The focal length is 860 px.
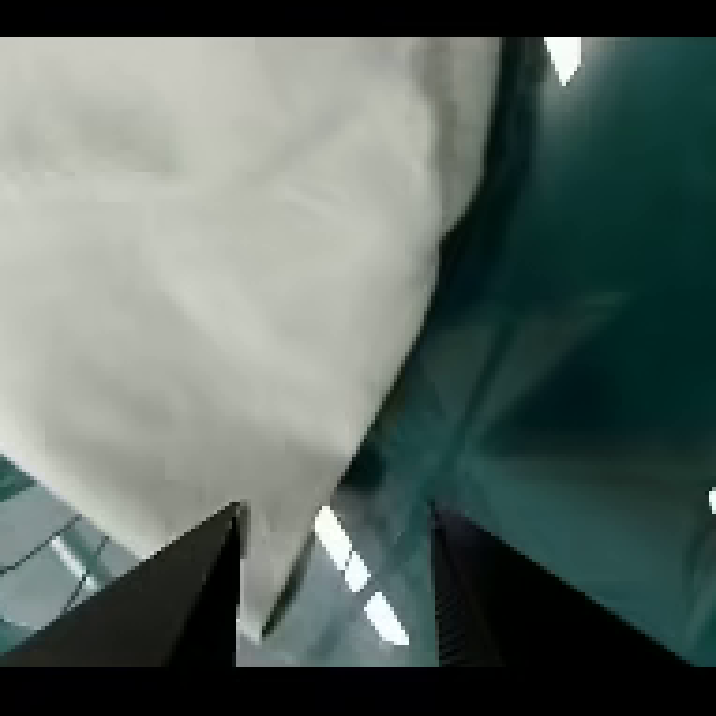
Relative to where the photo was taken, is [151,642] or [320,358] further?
[320,358]

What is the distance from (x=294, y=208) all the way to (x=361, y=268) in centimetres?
1.7

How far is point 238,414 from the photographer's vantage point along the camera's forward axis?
196 mm

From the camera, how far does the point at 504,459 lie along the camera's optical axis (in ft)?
0.631

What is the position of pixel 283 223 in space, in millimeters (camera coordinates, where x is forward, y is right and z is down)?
(170, -15, -27)

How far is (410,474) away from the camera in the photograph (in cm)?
20.8

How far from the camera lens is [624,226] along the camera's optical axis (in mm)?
152

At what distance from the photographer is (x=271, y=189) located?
0.545 feet

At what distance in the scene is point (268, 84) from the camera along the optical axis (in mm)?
153

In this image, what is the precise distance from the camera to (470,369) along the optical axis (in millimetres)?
183

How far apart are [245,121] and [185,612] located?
0.292 ft

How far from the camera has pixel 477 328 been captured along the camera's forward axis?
17.6 cm

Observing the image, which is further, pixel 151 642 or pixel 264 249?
pixel 264 249

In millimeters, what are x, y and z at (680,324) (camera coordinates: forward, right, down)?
(158, 57, -6)

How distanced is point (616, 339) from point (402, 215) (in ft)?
0.151

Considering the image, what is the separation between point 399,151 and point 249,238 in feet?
0.122

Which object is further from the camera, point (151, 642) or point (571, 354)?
point (571, 354)

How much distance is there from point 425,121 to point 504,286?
37 millimetres

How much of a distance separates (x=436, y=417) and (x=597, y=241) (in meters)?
0.057

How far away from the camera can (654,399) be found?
0.554 feet

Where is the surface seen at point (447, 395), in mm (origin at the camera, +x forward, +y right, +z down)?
(189, 20, 8)
